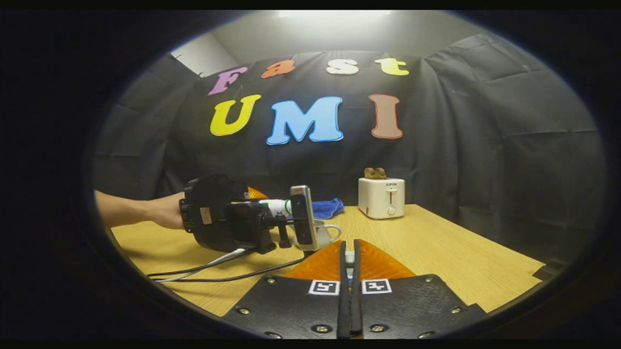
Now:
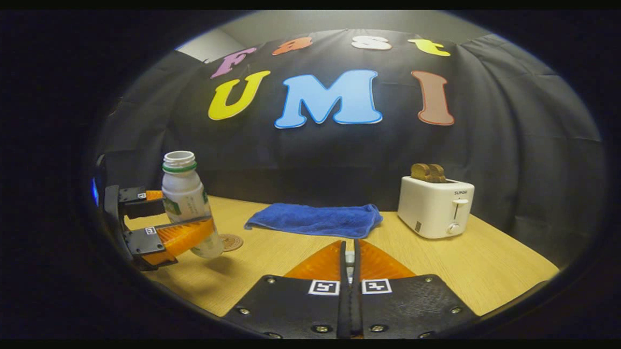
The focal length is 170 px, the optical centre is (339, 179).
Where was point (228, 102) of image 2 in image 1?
[227, 121]
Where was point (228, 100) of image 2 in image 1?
[227, 119]
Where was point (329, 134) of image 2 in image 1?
[306, 149]
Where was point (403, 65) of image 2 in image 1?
[365, 89]
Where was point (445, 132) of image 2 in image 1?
[397, 142]
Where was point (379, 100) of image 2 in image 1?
[342, 122]
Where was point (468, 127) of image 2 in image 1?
[416, 137]
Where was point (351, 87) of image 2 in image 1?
[322, 112]
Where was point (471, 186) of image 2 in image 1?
[401, 180]
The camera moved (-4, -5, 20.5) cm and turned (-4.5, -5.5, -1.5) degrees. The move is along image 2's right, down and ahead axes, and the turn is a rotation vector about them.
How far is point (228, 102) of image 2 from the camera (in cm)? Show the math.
Same point in image 1: (227, 121)
Lens distortion: too large to triangulate
Depth by eye ≈ 58.9 cm
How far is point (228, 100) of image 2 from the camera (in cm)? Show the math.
Same point in image 1: (227, 119)
Lens distortion: too large to triangulate
Depth by eye ≈ 58.8 cm
